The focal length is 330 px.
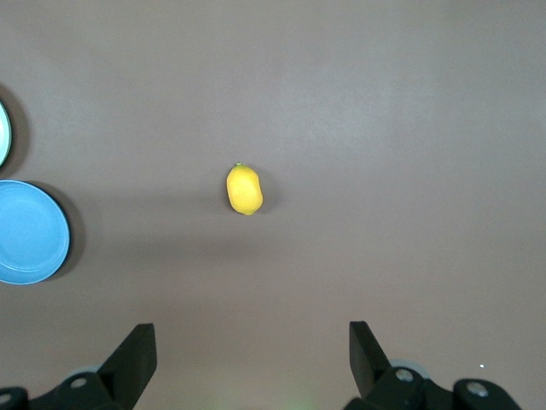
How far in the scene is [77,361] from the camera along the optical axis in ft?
2.198

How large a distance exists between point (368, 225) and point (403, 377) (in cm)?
53.9

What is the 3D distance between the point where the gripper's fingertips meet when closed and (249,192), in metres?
0.398

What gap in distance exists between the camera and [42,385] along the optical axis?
26.71 inches

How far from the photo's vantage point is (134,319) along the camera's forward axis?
655mm

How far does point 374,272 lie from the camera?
639 millimetres

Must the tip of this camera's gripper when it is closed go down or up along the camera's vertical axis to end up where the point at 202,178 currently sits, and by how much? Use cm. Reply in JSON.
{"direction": "up", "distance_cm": 11.2}

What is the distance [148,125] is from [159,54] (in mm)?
124

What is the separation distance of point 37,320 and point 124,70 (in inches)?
20.46

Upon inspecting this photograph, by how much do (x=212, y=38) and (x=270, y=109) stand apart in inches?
6.19

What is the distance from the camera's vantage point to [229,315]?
653 mm

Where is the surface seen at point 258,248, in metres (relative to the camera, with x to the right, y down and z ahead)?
(-0.032, 0.080, 0.632)

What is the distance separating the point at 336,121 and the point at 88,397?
0.565 m

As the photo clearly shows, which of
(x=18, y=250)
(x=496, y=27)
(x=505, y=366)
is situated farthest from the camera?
(x=505, y=366)

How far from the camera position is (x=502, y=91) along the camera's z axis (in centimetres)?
58.5

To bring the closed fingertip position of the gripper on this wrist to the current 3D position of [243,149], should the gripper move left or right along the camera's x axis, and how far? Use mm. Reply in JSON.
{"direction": "left", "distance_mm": 47}

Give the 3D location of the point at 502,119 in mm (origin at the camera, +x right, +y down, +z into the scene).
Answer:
(412, -158, 593)

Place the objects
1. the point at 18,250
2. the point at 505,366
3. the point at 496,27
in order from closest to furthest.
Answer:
the point at 496,27
the point at 18,250
the point at 505,366

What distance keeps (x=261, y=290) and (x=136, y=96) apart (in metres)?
0.428

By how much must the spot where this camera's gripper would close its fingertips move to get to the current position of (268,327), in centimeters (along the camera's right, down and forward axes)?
(-0.3, 18.2, 49.4)

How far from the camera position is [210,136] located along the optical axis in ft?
1.964

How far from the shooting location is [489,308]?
65.1cm

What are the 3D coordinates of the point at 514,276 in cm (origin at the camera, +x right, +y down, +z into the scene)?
(46.8, 13.7, 64.0)

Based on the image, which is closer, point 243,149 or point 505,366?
point 243,149

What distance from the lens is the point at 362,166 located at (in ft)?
1.992

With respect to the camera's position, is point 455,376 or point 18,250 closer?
point 18,250
